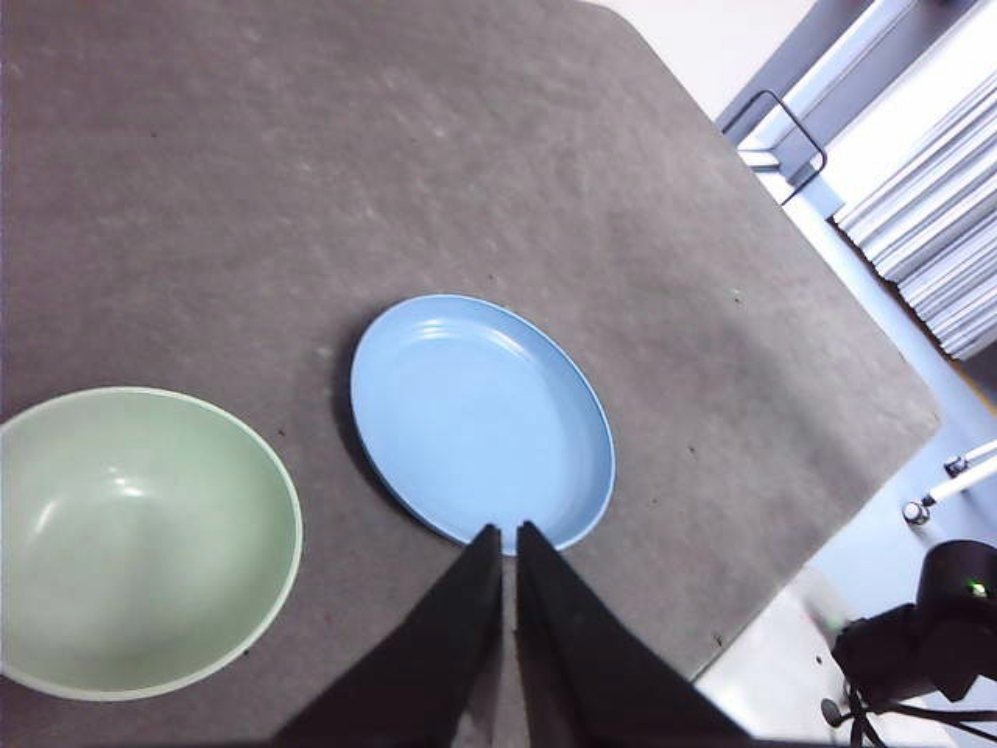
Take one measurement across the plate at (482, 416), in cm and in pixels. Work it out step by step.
Physical size ≈ 19.7 cm
Edges: (374, 320), (587, 532)
Size in the image = √((587 − 374)² + (532 − 320)²) = 301 px
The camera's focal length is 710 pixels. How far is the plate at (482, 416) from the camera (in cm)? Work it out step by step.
Depth = focal length × physical size / size in the image = 710 × 19.7 / 301 = 46.5 cm
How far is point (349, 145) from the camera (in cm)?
60.6
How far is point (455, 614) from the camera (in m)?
0.090
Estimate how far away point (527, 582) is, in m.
0.099
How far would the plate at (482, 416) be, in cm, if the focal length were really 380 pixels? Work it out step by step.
Depth = focal length × physical size / size in the image = 380 × 19.7 / 301 = 24.9 cm
